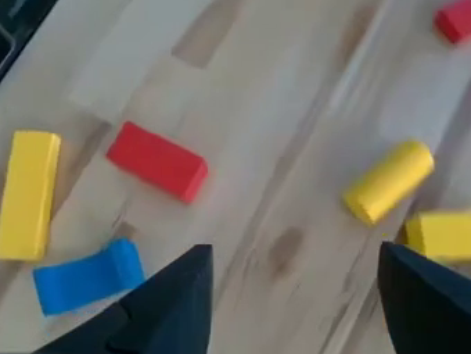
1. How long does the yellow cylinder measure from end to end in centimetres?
7.0 centimetres
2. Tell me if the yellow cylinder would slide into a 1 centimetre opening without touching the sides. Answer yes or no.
no
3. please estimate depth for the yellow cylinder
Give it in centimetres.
30.3 centimetres
